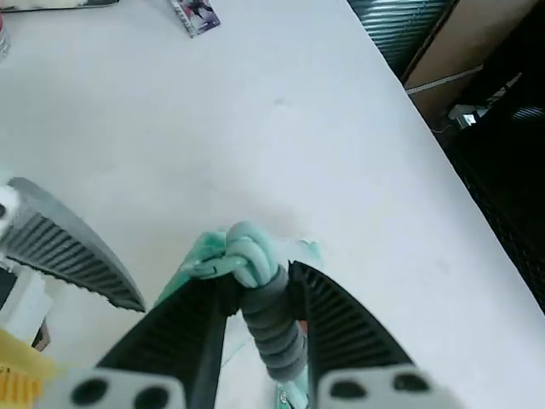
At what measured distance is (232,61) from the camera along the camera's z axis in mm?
468

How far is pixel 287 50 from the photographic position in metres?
0.504

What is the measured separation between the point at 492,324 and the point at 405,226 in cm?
15.0

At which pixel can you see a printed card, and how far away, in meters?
(196, 15), 0.465 meters

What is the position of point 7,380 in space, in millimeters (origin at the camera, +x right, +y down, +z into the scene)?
(-107, 69, 149)

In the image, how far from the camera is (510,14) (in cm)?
103.9

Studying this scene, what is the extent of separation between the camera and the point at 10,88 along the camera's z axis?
0.368 metres

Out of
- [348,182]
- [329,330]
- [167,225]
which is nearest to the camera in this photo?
[329,330]

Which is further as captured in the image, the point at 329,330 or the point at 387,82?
the point at 387,82

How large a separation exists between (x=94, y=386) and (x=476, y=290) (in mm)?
475

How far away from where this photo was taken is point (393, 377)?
7.7cm

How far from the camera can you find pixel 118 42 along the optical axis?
42.6cm

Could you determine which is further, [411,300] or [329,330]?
[411,300]

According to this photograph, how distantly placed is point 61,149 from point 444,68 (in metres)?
1.111

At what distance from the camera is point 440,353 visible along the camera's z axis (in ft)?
1.352

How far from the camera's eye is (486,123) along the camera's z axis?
64.1 cm

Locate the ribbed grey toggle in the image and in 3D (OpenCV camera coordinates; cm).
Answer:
[270, 331], at (-0.3, 4.2, 12.8)

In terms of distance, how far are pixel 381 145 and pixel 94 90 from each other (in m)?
0.338

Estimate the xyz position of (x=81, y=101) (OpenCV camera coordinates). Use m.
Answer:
(-0.199, -0.103, 0.386)
